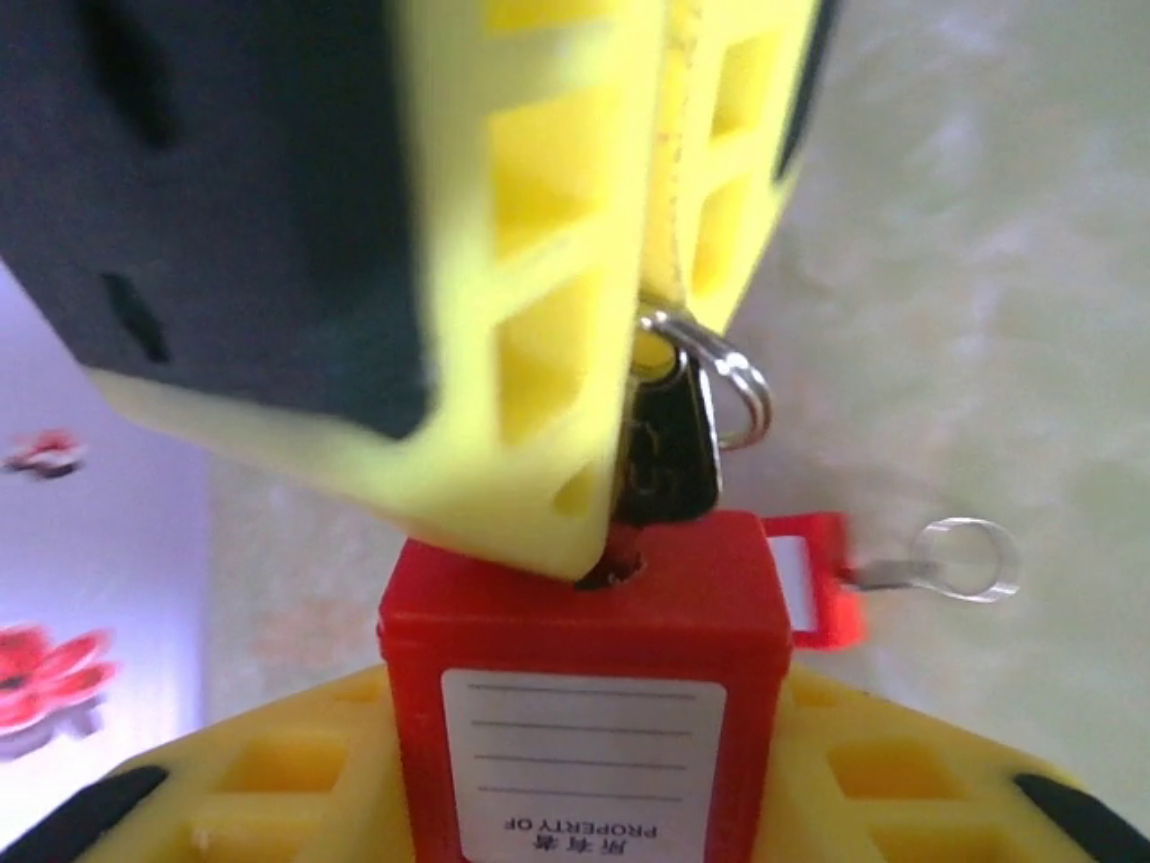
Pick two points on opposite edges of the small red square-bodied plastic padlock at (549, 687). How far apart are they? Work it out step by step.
Actual size ≈ 3.7 cm
Endpoints: (392, 687), (778, 687)
Size in the image = 778 - 392 = 386 px
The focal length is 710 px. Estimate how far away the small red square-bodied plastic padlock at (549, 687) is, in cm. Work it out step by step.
Depth = focal length * actual size / size in the image = 710 * 3.7 / 386 = 6.8 cm
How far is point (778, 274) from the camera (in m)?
0.237
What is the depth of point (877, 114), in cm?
21.8
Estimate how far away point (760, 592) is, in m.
0.068
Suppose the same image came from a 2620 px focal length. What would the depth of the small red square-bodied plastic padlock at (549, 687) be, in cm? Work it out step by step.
Depth = focal length * actual size / size in the image = 2620 * 3.7 / 386 = 25.1 cm
